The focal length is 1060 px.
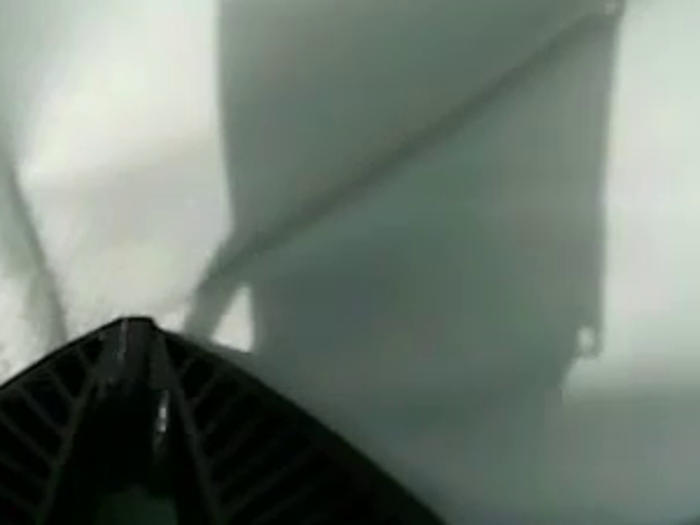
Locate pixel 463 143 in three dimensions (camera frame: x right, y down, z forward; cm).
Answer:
(1.6, -1.7, 14.9)

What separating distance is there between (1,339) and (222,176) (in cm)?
4.0

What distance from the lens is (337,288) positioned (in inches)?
6.06

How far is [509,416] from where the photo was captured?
16.3 cm

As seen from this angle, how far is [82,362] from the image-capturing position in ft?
0.45

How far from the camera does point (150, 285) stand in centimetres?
15.3

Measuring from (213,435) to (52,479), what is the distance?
0.02 metres

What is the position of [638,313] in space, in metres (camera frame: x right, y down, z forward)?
(0.041, 0.007, 0.159)

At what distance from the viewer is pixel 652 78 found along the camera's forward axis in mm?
146

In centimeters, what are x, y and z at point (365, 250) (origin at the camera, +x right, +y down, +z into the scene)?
(0.2, -0.2, 15.3)

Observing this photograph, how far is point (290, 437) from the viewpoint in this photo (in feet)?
0.41

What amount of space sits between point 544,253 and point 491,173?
0.047 ft

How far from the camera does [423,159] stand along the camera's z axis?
149 mm

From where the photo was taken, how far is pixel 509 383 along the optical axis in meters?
0.16

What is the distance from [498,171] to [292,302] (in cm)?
3.4

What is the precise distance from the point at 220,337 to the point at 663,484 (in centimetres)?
7.1

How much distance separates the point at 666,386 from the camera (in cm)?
16.4

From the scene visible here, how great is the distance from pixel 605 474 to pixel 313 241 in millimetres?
58
